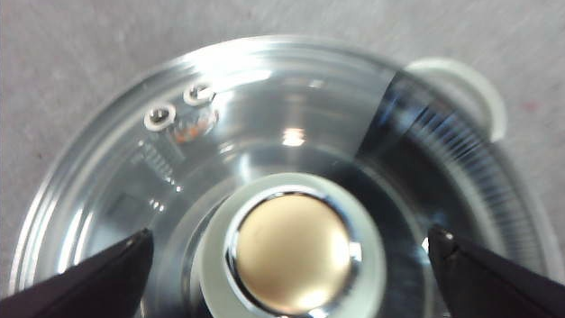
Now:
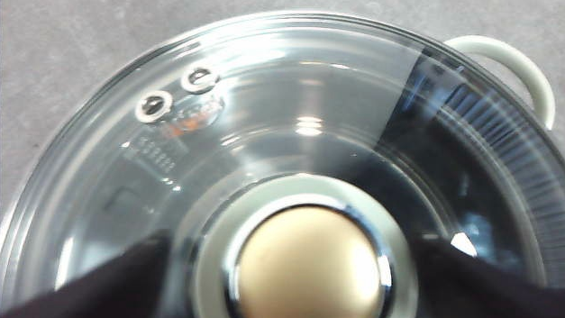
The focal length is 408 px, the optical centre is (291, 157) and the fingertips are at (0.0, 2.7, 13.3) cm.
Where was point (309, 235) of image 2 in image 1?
[294, 216]
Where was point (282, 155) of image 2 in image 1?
[271, 162]
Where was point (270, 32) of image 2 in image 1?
[260, 57]
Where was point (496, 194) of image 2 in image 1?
[460, 201]
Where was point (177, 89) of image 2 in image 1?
[178, 103]
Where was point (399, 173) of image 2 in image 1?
[376, 180]
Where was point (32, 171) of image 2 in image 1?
[53, 172]
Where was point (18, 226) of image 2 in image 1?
[40, 220]
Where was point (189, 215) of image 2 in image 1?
[188, 214]
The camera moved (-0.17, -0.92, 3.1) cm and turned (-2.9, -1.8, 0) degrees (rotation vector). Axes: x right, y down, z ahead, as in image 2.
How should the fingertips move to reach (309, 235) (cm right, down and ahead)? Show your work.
Same point in image 1: (294, 216)
Lens distortion: small
Corrected for the turn = (294, 216) rotated by (2.9, 1.8, 0) degrees = (307, 195)
Parallax in y = 195 - 235 = -40 px
Pixels from centre = 195 - 157 = 38 px
Depth = (focal length * move down - pixels from centre * move ahead) / parallax = (408 * (-0.92) - 38 * 3.1) / (-40) = (-375.36 - 117.8) / (-40) = -493.16 / (-40) = 12.3 cm
Right of the camera = (x - centre x) * depth / focal length = (309 - 291) * 12.3 / 408 = 0.5 cm
Down from the camera = (y - centre y) * depth / focal length = (235 - 157) * 12.3 / 408 = 2.4 cm
Offset = (right, down, depth) - fingertips = (0.5, 2.4, 12.3) - (0.0, 2.7, 13.3) = (0.5, -0.3, -1.0) cm
Would the fingertips close on that exact spot? yes
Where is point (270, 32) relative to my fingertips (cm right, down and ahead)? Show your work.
Same point in image 1: (260, 57)
Lens distortion: small
Corrected for the turn = (260, 57) rotated by (2.9, 1.8, 0) degrees = (273, 35)
Parallax in x = 273 - 270 = 3 px, too small to triangulate
Depth by eye ≈ 19.5 cm
Right of the camera = (x - centre x) * depth / focal length = (270 - 291) * 19.5 / 408 = -1.0 cm
Down from the camera = (y - centre y) * depth / focal length = (32 - 157) * 19.5 / 408 = -6.0 cm
Offset = (right, down, depth) - fingertips = (-1.0, -6.0, 19.5) - (0.0, 2.7, 13.3) = (-1.0, -8.7, 6.2) cm
Would the fingertips close on that exact spot? no
